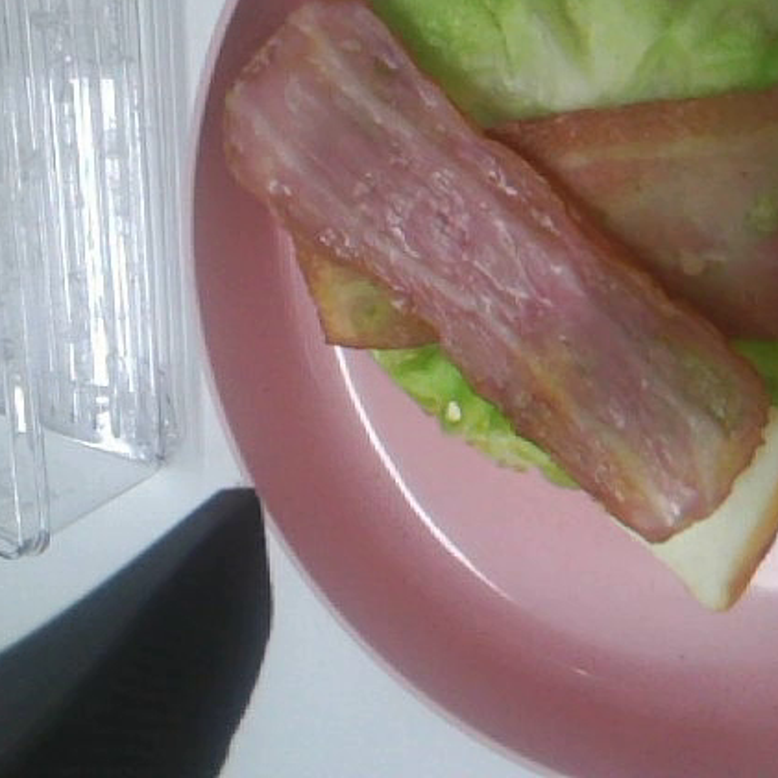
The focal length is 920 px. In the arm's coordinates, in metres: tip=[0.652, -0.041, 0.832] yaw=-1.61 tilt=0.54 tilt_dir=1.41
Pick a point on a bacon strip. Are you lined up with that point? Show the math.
Bacon strip: at (621, 381)
Spot straight below the gripper: (669, 398)
Error right in the image ≈ -0.009 m
Error up in the image ≈ 0.002 m
Image right, in the arm's axes = (cos(yaw), sin(yaw)) = (cos(-1.61), sin(-1.61)) = (-0.039, -0.999)
Image up, in the arm's axes = (-sin(yaw), cos(yaw)) = (0.999, -0.039)
Move = error right * image right + error up * image up = -0.009 * (-0.039, -0.999) + 0.002 * (0.999, -0.039) = (0.002, 0.009) m
Target = tip + move = (0.652, -0.041) + (0.002, 0.009) = (0.654, -0.032) m
Length of the move = sqrt(0.002^2 + 0.009^2) = 0.009 m
Lined up (within 0.02 m)? 0.009 < 0.02, so yes
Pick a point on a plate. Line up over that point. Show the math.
Plate: at (490, 584)
Spot straight below the gripper: (669, 398)
Error right in the image ≈ -0.051 m
Error up in the image ≈ -0.069 m
Image right, in the arm's axes = (cos(yaw), sin(yaw)) = (cos(-1.61), sin(-1.61)) = (-0.039, -0.999)
Image up, in the arm's axes = (-sin(yaw), cos(yaw)) = (0.999, -0.039)
Move = error right * image right + error up * image up = -0.051 * (-0.039, -0.999) + (-0.069) * (0.999, -0.039) = (-0.067, 0.054) m
Target = tip + move = (0.652, -0.041) + (-0.067, 0.054) = (0.585, 0.013) m
Length of the move = sqrt((-0.067)^2 + 0.054^2) = 0.086 m
Lined up before moving (within 0.02 m)? 0.086 >= 0.02, so no
